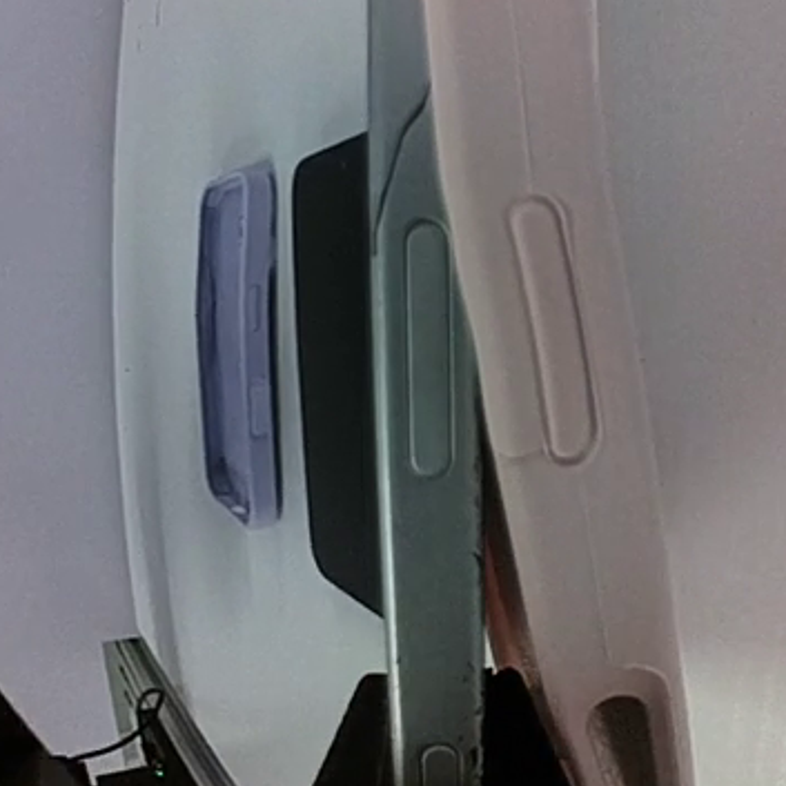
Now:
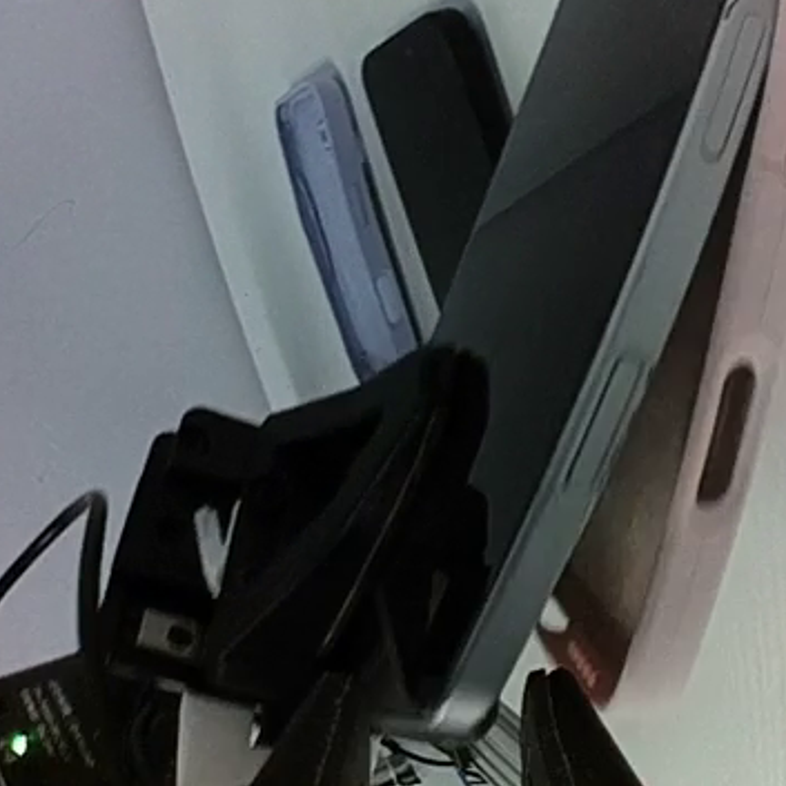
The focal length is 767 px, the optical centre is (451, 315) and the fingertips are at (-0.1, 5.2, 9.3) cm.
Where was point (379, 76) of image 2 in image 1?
[308, 186]
